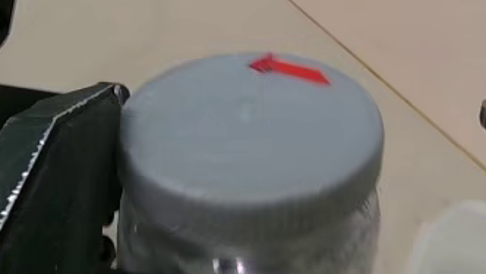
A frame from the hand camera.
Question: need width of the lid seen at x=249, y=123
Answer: That'd be about 4.3 centimeters.

